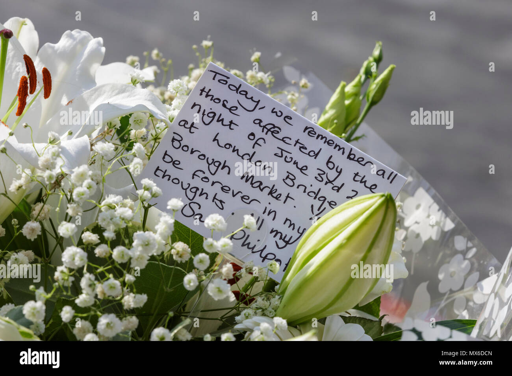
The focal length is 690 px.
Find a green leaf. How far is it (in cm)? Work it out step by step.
Position in the image: (445, 323)
Opposite edges: (375, 339), (476, 321)
Span in the image = sqrt((476 - 375)**2 + (339 - 321)**2) = 103 px
True span ~ 5.5 cm
Depth = focal length * true span / span in the image = 690 * 5.5 / 103 = 36.8 cm
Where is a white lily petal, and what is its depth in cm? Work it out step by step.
Position in the image: (109, 107)
Opposite edges: (47, 121), (157, 98)
Span in the image = sqrt((157 - 47)**2 + (121 - 98)**2) = 112 px
True span ~ 5.7 cm
Depth = focal length * true span / span in the image = 690 * 5.7 / 112 = 35.1 cm
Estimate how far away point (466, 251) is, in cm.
46.9
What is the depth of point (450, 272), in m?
0.472
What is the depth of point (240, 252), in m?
0.366
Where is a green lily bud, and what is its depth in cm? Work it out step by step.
Position in the image: (338, 258)
Opposite edges: (288, 321), (390, 194)
Span in the image = sqrt((390 - 288)**2 + (321 - 194)**2) = 163 px
True span ~ 7.6 cm
Depth = focal length * true span / span in the image = 690 * 7.6 / 163 = 32.2 cm
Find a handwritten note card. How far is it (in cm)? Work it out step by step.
Position in the image: (258, 167)
Opposite edges: (162, 141), (395, 196)
Span in the image = sqrt((395 - 162)**2 + (196 - 141)**2) = 239 px
True span ~ 12.9 cm
Depth = focal length * true span / span in the image = 690 * 12.9 / 239 = 37.2 cm
